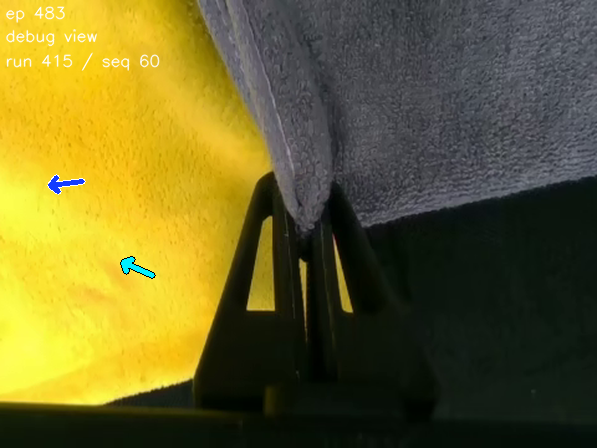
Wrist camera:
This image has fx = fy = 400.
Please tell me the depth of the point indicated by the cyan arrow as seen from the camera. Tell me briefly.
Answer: Estimated at 15 centimeters.
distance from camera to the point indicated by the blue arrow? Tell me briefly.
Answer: Estimated at 13 centimeters.
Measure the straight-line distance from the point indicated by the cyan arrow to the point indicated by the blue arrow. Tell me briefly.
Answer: That's roughly 4 centimeters.
